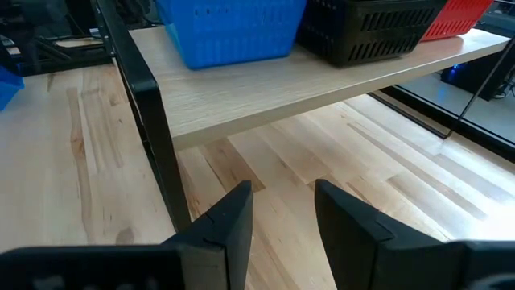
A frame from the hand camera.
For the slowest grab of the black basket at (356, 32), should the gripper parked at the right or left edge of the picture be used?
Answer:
Left
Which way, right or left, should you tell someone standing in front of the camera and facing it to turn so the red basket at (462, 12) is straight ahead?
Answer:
Left
